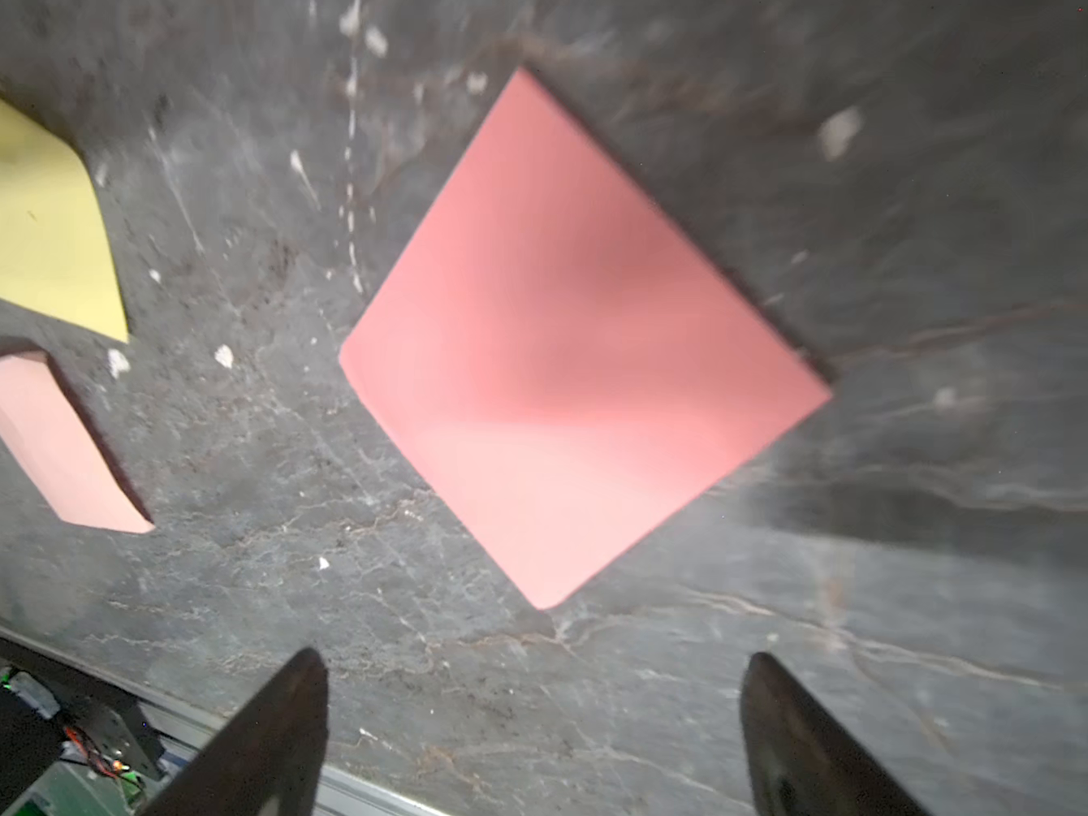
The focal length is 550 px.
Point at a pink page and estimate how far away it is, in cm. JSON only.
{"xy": [576, 347], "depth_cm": 11.4}
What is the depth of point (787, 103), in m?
0.083
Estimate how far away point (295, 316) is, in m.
0.140
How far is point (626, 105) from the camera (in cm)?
9.2
